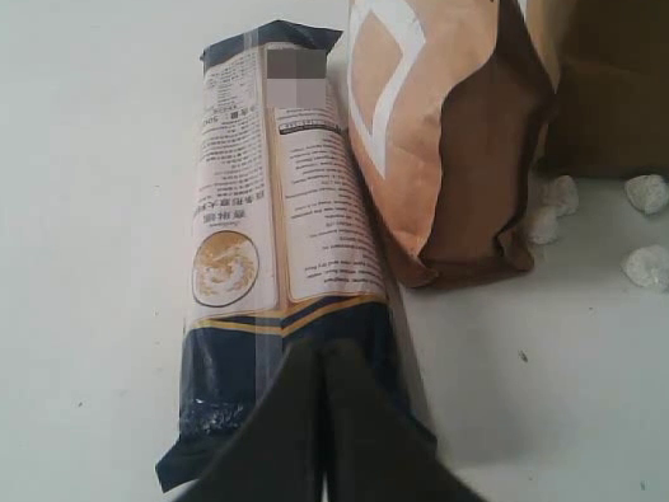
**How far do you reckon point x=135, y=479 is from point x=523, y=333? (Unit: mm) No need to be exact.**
164 millimetres

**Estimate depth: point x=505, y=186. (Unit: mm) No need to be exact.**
247 millimetres

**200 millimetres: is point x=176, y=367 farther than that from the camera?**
yes

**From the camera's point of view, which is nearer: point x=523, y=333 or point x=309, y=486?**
point x=309, y=486

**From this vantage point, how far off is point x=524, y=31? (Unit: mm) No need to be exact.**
202 millimetres

